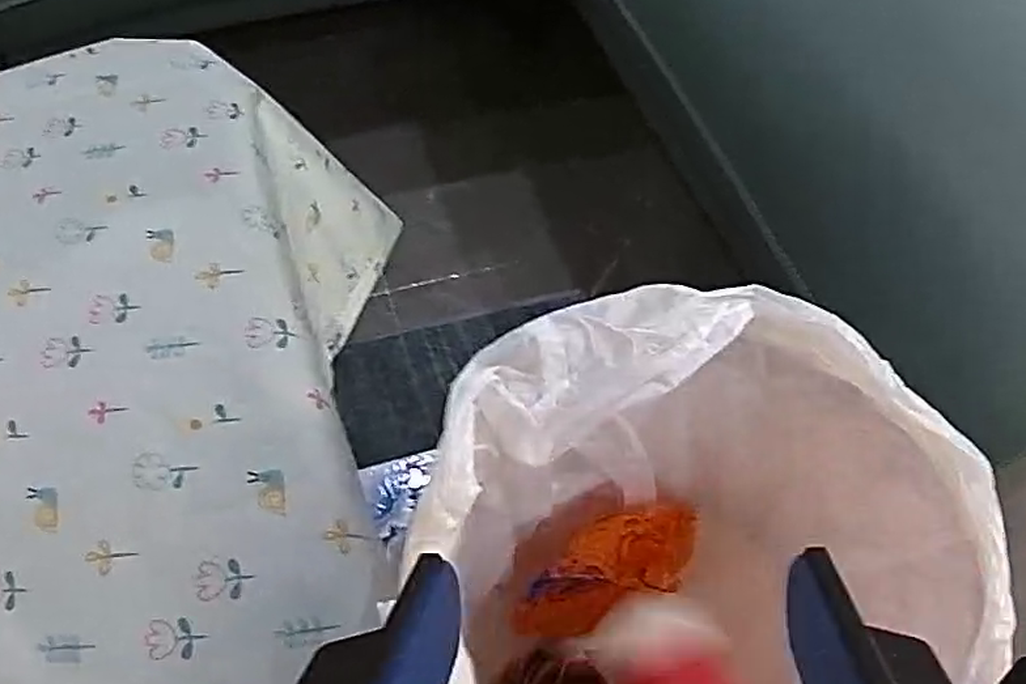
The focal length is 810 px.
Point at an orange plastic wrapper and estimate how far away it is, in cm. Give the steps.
Location: (634, 548)
Endpoints: (513, 615), (695, 526)
Apparent span = √((695 − 513)² + (615 − 526)²) = 203 px
Physical span ≈ 12.0 cm
Distance = focal length × physical span / apparent span = 810 × 12.0 / 203 = 47.9 cm
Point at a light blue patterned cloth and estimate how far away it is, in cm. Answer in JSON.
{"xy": [96, 508], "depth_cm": 26.2}
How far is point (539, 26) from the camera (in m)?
1.169
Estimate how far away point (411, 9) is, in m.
1.116
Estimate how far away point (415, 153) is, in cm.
98.2
